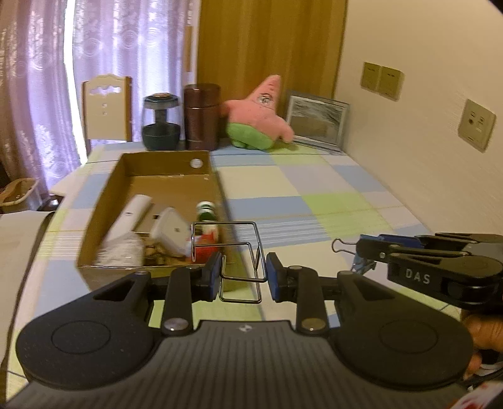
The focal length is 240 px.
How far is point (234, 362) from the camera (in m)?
0.046
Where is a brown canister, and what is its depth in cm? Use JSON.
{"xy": [201, 98], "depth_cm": 59.2}
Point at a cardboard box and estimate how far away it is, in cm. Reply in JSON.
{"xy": [182, 179], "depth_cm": 53.8}
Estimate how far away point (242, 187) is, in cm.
53.9
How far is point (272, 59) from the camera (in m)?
0.657
